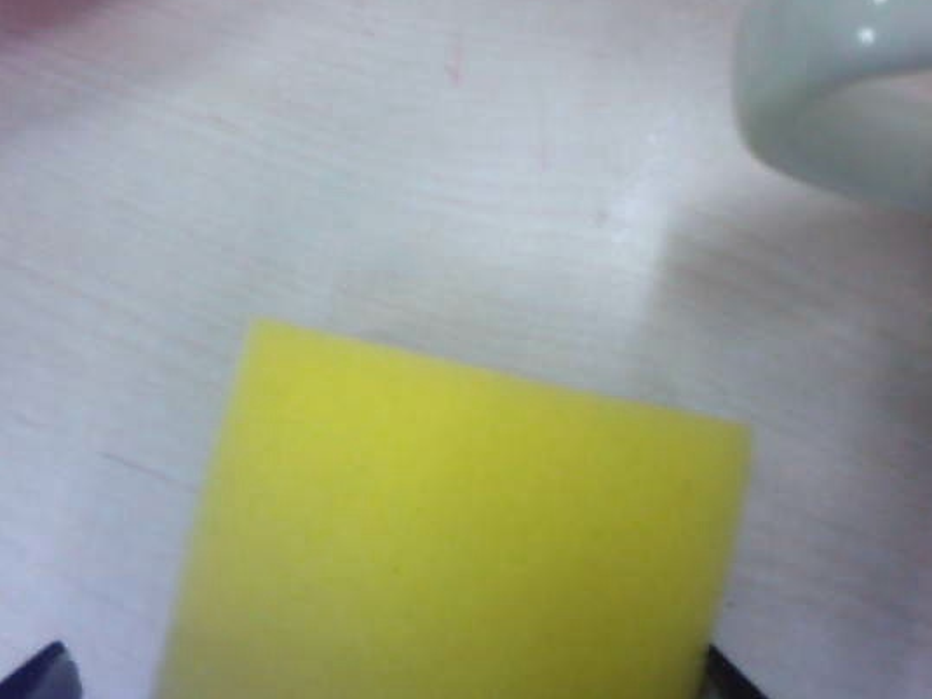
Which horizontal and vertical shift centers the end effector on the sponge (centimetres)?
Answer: 0.9 cm to the right and 0.1 cm up.
